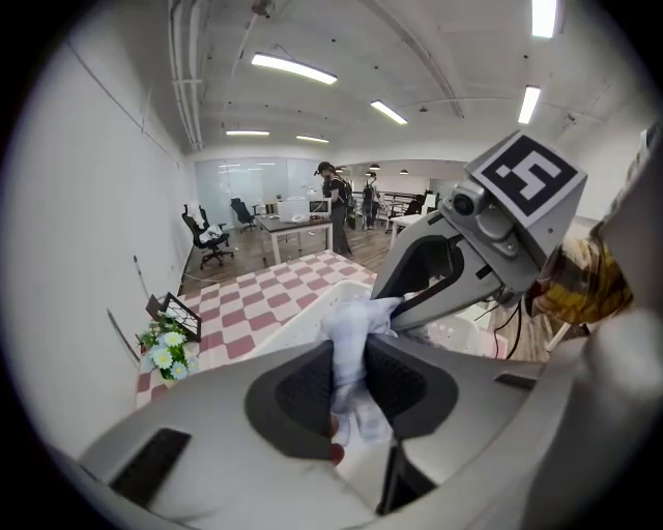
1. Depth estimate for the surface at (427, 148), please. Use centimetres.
about 342.1 cm
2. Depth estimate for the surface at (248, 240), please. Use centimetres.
about 343.9 cm
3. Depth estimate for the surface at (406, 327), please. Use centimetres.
about 11.3 cm
